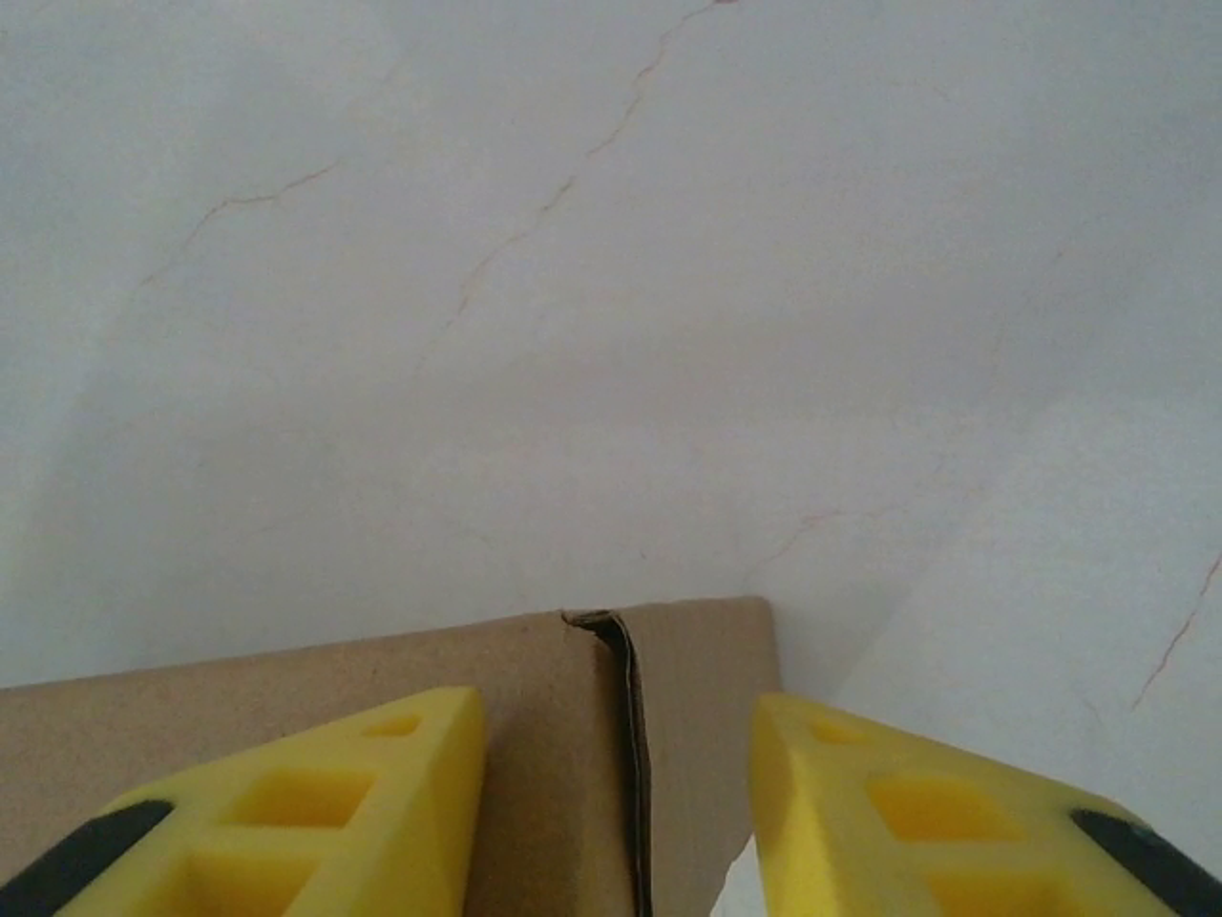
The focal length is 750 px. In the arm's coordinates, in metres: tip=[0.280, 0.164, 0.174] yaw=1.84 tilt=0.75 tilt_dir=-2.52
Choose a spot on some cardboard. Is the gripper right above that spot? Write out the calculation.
Cardboard: at (613, 810)
Spot straight below the gripper: (653, 712)
Offset right in the picture: about -0.003 m
Offset up in the picture: about -0.013 m
Picture right, in the arm's axes = (cos(yaw), sin(yaw)) = (cos(1.84), sin(1.84)) = (-0.266, 0.964)
Picture up, in the arm's axes = (-sin(yaw), cos(yaw)) = (-0.964, -0.266)
Move = offset right * picture right + offset up * picture up = -0.003 * (-0.266, 0.964) + (-0.013) * (-0.964, -0.266) = (0.013, 0.001) m
Target = tip + move = (0.280, 0.164) + (0.013, 0.001) = (0.293, 0.165) m
Distance to move = sqrt(0.013^2 + 0.001^2) = 0.013 m
Lined up (within 0.02 m)? 0.013 < 0.02, so yes
